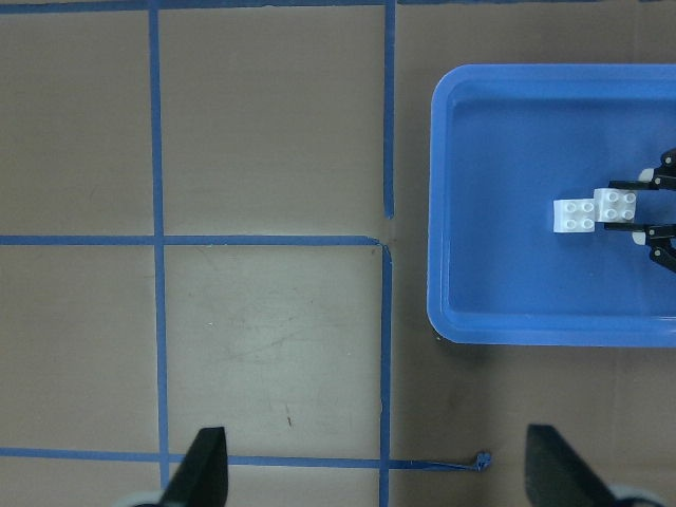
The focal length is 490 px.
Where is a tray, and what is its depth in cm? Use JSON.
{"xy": [507, 148], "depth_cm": 49.3}
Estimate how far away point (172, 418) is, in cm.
53.6
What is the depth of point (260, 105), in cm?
50.4
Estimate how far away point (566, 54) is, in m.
0.485
